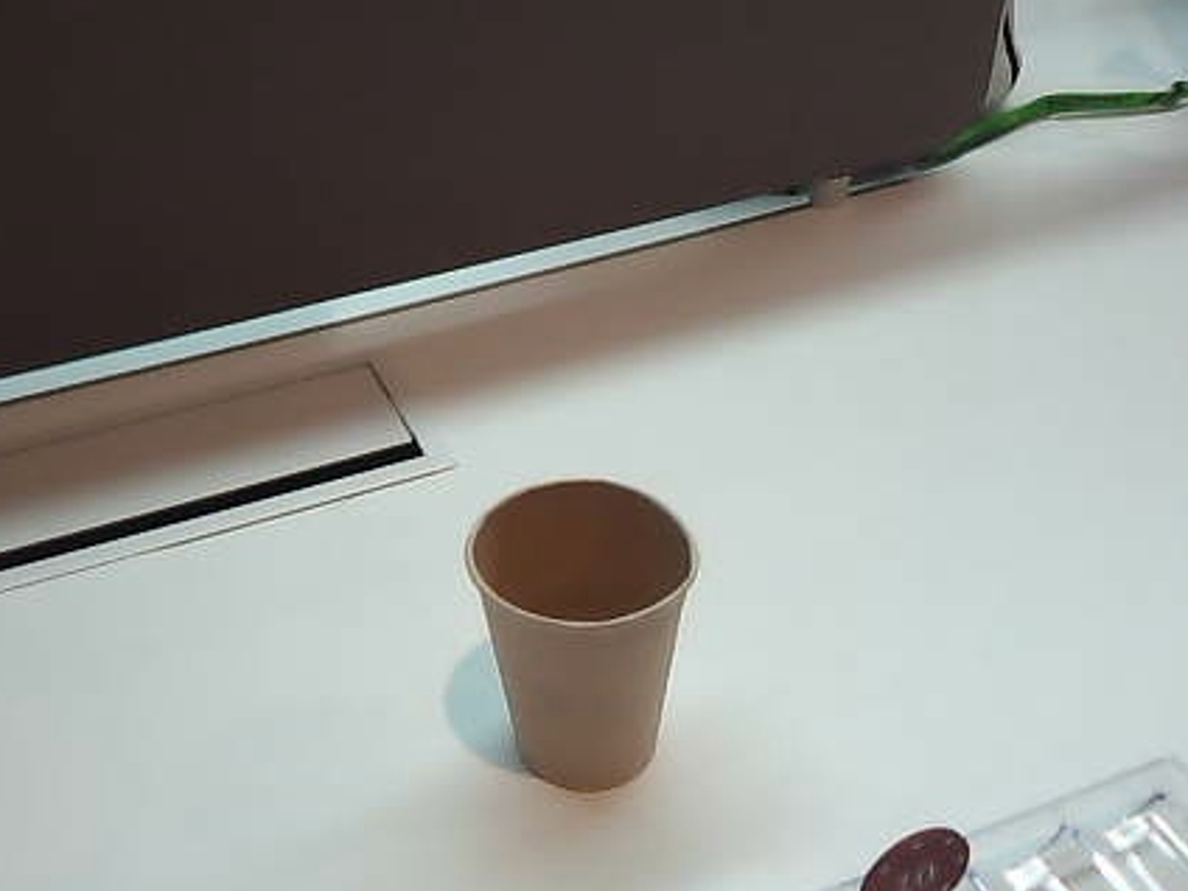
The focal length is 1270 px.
Prompt: Along the viewing direction, how far away is the tan paper cup at (584, 570)?
Options: 0.266 meters | 0.457 meters | 0.784 meters | 0.155 meters
Response: 0.457 meters

Prompt: Is the tan paper cup at (584, 570)'s width under 0.03 meters?
Options: Yes | No
Response: No

Prompt: Report the longest visible dimension of the tan paper cup at (584, 570).
Options: 0.105 meters | 0.194 meters
Response: 0.105 meters

